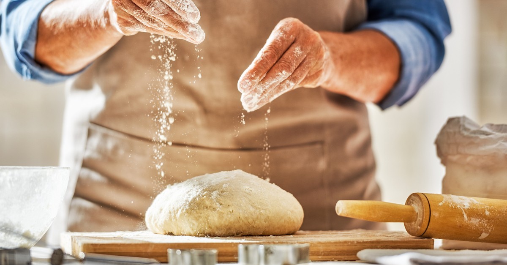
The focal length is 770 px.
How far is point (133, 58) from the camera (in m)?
1.17
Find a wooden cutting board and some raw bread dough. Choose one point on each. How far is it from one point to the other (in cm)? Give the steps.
Wooden cutting board: pixel (228, 244), depth ≈ 90.5 cm
Raw bread dough: pixel (224, 206), depth ≈ 97.6 cm
Gap across the image ≈ 3.8 cm
Depth gap = 97.6 - 90.5 = 7.1 cm
Distance = √(gap across the image² + depth gap²) = √(3.8² + 7.1²) = 8.1 cm
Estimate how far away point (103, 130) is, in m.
1.20
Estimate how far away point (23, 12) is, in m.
1.19
